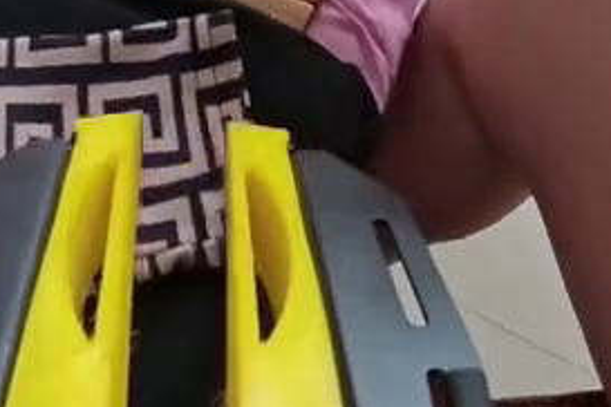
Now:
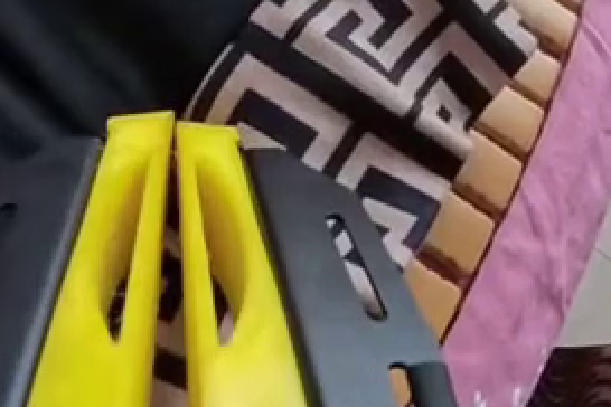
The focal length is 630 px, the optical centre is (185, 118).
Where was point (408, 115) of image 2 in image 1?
hidden
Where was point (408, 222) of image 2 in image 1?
out of view
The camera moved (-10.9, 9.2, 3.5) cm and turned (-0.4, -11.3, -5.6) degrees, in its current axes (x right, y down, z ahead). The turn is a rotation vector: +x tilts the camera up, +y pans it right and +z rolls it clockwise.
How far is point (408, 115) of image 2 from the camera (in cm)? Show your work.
In image 1: hidden, so can't triangulate
Depth by eye ≈ 21.0 cm
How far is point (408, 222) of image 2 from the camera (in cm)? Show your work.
In image 1: out of view, so can't triangulate
Depth by eye ≈ 20.4 cm
